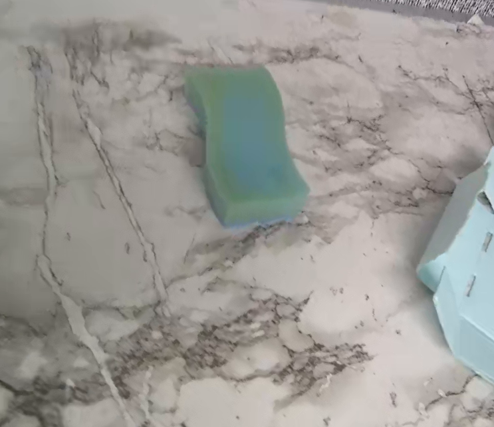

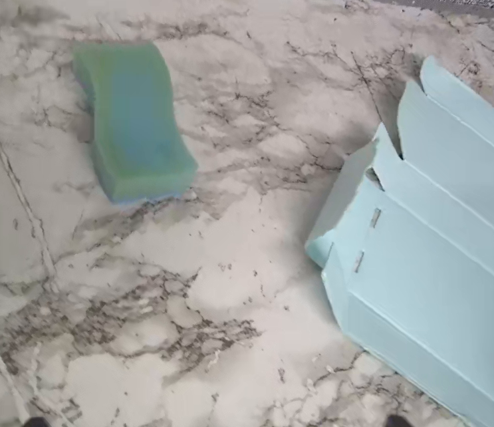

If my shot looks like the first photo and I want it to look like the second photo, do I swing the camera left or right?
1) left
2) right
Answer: 2
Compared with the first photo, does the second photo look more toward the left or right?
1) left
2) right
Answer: 2
